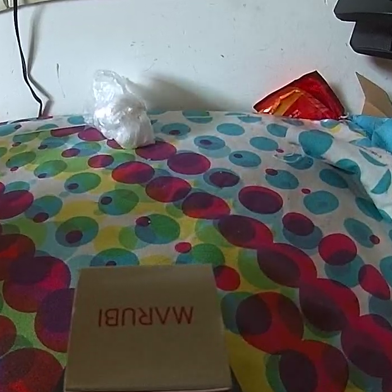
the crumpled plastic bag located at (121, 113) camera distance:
245 mm
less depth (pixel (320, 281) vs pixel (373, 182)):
pixel (320, 281)
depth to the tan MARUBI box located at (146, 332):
87 mm
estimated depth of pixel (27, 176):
227 mm
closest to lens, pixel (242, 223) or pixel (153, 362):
pixel (153, 362)
